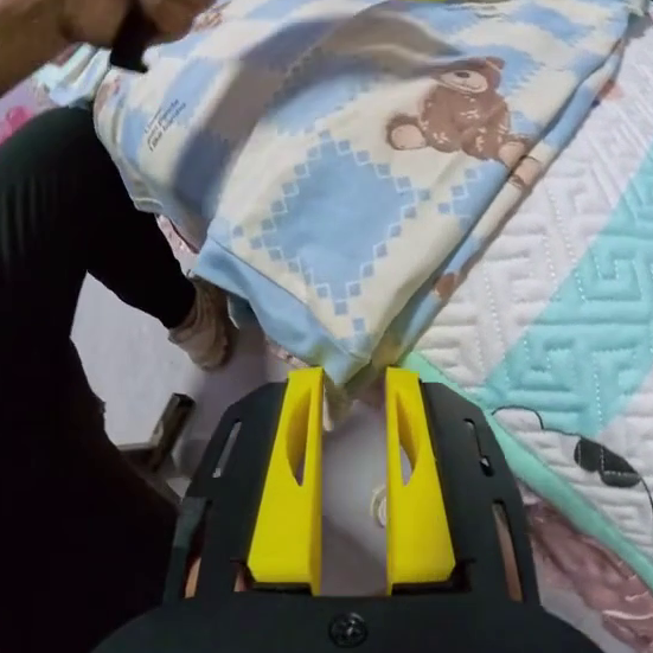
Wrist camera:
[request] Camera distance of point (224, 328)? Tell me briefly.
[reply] Maybe 76.1 centimetres.
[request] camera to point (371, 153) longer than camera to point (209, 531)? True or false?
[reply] true
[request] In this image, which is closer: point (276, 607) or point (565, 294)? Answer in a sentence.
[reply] The closer one is point (276, 607).
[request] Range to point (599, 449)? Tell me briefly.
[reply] About 12.0 centimetres.
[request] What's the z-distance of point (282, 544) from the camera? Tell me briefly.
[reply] Estimated at 5.9 centimetres.
